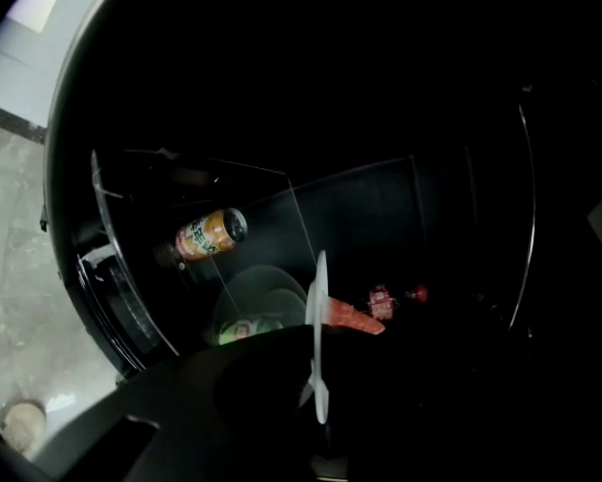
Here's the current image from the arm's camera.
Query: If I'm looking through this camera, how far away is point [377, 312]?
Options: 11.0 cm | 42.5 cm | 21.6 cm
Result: 21.6 cm
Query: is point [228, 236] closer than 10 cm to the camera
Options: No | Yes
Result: No
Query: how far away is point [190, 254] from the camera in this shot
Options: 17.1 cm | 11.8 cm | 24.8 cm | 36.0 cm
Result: 24.8 cm
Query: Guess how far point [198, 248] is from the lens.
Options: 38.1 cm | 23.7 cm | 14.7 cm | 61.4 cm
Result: 23.7 cm
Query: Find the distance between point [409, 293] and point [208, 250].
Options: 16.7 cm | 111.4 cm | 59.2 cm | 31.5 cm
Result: 31.5 cm
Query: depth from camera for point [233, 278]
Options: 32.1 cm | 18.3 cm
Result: 32.1 cm
